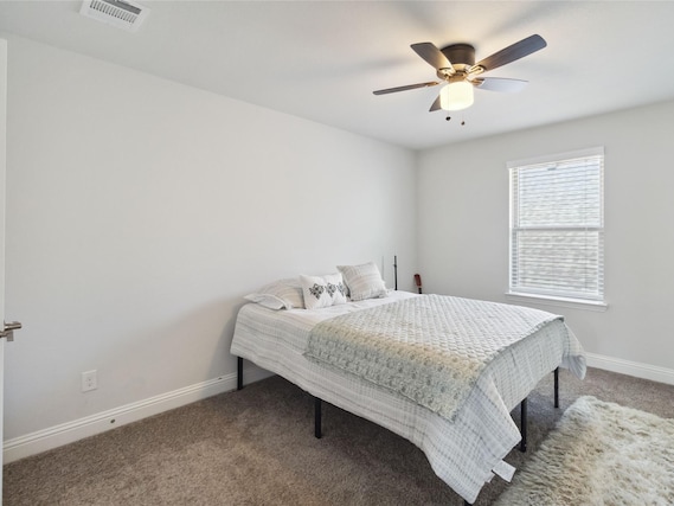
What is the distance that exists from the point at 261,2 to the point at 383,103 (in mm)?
1449

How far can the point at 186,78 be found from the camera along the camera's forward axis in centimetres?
257

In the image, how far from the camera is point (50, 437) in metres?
2.16

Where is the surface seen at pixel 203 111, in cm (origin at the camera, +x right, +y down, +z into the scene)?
(-104, -110, 276)

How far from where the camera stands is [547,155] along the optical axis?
138 inches

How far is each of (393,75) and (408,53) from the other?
288 millimetres

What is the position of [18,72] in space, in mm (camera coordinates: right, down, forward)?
(-1800, -1020, 2049)

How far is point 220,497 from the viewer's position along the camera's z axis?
1740 mm

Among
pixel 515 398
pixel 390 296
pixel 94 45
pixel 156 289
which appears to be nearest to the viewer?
pixel 515 398

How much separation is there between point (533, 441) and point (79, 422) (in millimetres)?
2841

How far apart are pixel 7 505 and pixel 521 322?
2.90 m

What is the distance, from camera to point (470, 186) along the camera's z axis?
4.11 meters

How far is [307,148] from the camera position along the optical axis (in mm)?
3438

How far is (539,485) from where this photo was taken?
173 centimetres

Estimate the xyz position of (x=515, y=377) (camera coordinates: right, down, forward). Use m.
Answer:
(0.95, 0.66, 1.81)

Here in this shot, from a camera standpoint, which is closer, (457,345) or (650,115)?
(457,345)

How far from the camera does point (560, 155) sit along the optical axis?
3.41m

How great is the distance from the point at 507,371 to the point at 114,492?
2.07 meters

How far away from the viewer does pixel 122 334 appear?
244 cm

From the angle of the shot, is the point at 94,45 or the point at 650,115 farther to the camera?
the point at 650,115

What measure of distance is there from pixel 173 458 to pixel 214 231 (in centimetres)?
157

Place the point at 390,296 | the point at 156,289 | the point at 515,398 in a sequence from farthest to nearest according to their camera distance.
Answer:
1. the point at 390,296
2. the point at 156,289
3. the point at 515,398

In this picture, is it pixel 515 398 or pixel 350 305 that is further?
pixel 350 305
